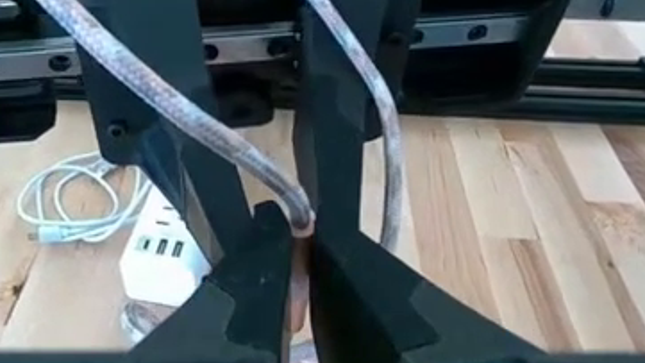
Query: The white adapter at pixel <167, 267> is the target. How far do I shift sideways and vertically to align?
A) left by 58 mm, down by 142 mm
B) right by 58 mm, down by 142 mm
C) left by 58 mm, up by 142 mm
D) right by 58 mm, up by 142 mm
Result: A) left by 58 mm, down by 142 mm
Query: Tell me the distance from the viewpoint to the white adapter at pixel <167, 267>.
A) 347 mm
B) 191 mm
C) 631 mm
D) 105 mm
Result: A) 347 mm
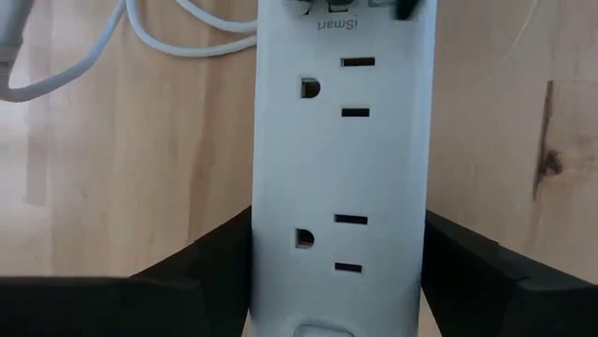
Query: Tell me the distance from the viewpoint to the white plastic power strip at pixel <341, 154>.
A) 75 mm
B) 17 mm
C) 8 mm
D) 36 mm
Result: A) 75 mm
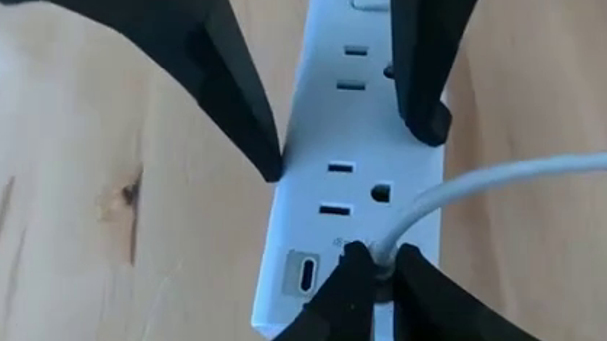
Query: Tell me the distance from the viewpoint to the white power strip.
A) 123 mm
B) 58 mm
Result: A) 123 mm
